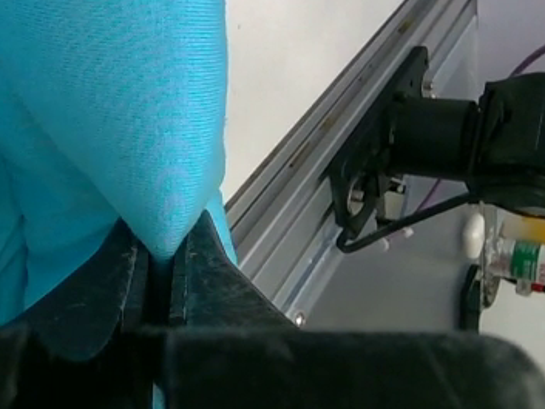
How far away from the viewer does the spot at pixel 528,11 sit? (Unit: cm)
68.4
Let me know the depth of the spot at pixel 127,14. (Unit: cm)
11.2
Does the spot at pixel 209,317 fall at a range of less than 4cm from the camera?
No.
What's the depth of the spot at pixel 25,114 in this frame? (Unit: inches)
5.2
